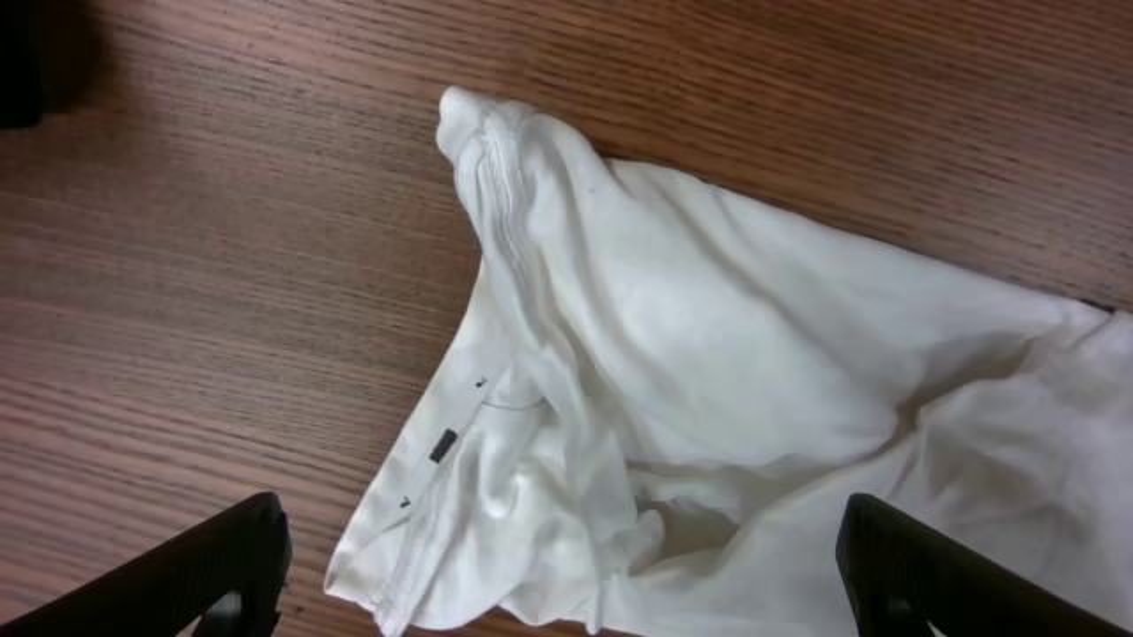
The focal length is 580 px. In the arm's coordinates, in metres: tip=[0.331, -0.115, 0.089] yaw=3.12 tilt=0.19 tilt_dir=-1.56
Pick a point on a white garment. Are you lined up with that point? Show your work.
White garment: pixel (721, 365)
Spot straight below the gripper: (565, 365)
Gap right in the picture ≈ 0.048 m
Gap up in the picture ≈ -0.002 m
Picture right, in the arm's axes = (cos(yaw), sin(yaw)) = (cos(3.12), sin(3.12)) = (-1.000, 0.022)
Picture up, in the arm's axes = (-sin(yaw), cos(yaw)) = (-0.022, -1.000)
Move = gap right × picture right + gap up × picture up = 0.048 × (-1.000, 0.022) + (-0.002) × (-0.022, -1.000) = (-0.048, 0.003) m
Target = tip + move = (0.331, -0.115) + (-0.048, 0.003) = (0.283, -0.112) m
Length of the move = √((-0.048)² + 0.003²) = 0.048 m
Lined up (within 0.02 m)? 0.048 ≥ 0.02, so no
